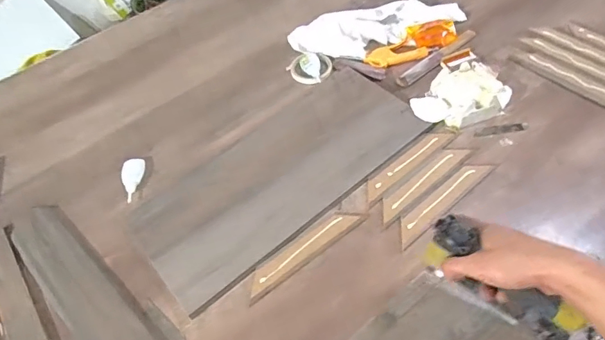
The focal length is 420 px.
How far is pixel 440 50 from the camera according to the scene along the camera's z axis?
90.3cm

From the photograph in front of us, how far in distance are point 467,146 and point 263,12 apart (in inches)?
23.49

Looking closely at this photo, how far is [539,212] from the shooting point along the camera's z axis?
66.6cm

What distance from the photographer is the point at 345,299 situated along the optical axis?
0.614m

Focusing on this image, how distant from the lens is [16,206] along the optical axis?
0.768 metres

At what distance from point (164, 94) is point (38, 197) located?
1.008 ft

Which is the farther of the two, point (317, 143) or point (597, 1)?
point (597, 1)

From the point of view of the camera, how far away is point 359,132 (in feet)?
2.419

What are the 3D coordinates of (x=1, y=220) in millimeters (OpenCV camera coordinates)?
(-540, 91, 754)

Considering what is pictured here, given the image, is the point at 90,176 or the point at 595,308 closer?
the point at 595,308

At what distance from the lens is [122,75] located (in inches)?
36.17

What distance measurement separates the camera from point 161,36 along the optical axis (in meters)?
0.970

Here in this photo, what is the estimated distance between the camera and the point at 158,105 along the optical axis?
876mm

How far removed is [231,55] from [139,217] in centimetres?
43.7

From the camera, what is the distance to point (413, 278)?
611 mm

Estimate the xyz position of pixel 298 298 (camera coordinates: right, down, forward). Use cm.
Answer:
(-0.5, 19.4, 61.9)

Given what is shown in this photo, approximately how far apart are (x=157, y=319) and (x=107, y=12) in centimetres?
182.9

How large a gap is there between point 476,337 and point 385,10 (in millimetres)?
723

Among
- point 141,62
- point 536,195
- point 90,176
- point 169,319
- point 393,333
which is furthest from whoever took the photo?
point 141,62

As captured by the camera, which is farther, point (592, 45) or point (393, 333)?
point (592, 45)

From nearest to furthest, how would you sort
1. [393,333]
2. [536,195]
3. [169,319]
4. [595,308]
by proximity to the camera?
1. [595,308]
2. [393,333]
3. [169,319]
4. [536,195]

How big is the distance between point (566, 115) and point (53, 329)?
0.942 metres

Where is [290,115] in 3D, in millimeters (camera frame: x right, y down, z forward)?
(-22, -102, 780)
